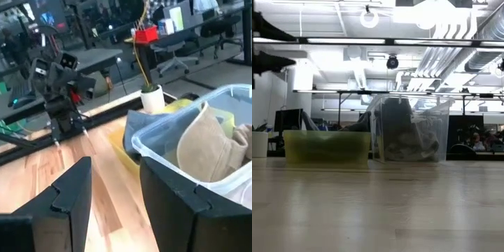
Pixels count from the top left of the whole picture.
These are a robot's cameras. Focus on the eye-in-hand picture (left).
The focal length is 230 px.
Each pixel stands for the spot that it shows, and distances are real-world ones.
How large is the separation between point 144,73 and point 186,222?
285.3 centimetres

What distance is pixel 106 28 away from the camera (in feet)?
12.366

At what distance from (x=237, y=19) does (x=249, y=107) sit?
3.855 m

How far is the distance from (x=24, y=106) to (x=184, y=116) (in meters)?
0.952

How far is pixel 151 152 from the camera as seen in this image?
34.5 centimetres

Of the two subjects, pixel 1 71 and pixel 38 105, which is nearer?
pixel 38 105

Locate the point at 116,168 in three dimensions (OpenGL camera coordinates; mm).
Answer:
(-26, -110, -578)

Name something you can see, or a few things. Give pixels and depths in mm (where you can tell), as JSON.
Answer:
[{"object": "grey hat", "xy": [150, 122]}, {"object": "tan hats", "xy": [220, 148], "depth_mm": 373}]

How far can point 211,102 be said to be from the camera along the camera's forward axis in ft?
1.516

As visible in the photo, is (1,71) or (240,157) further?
(1,71)

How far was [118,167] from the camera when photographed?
22.91 inches

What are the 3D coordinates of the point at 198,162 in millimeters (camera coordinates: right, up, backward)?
(109, -56, -358)

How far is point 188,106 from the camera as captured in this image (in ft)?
1.449

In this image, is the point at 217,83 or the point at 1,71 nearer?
the point at 217,83

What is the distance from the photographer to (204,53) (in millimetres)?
4176

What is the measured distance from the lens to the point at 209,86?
294.4 centimetres

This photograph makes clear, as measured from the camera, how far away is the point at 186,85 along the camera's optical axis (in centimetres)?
317.4

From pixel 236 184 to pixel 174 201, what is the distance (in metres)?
0.218
